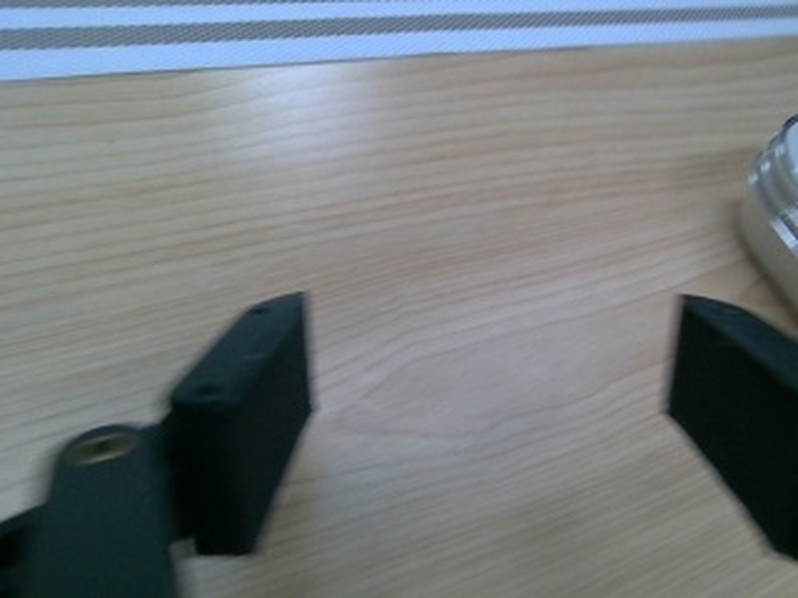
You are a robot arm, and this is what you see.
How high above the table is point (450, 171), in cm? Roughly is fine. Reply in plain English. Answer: It's 0 cm up.
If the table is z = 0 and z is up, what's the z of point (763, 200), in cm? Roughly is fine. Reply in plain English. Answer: It's 2 cm up.
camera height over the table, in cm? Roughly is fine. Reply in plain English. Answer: It's 12 cm up.
